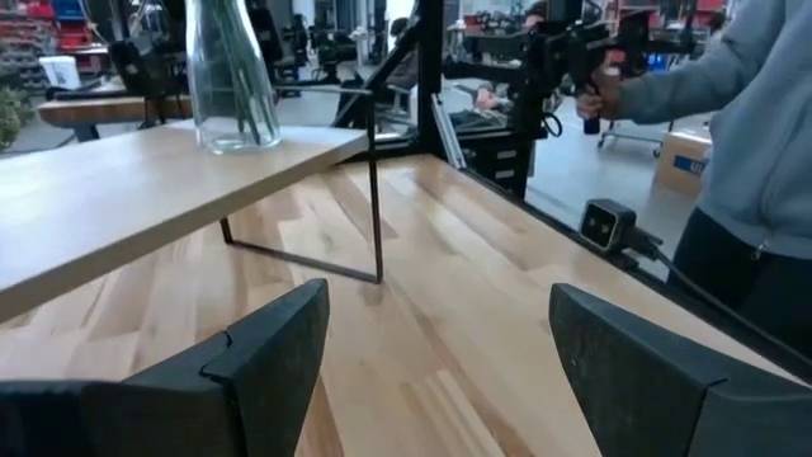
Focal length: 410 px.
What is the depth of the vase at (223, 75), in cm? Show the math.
Actual span ≈ 5.2 cm
Edge pixels: (189, 80), (265, 69)
Span in pixels = sqrt((265 - 189)^2 + (80 - 69)^2) = 77 px
Depth = focal length * actual span / span in pixels = 410 * 5.2 / 77 = 27.7 cm
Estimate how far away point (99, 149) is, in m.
0.300
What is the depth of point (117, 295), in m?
0.387
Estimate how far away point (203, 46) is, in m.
0.277
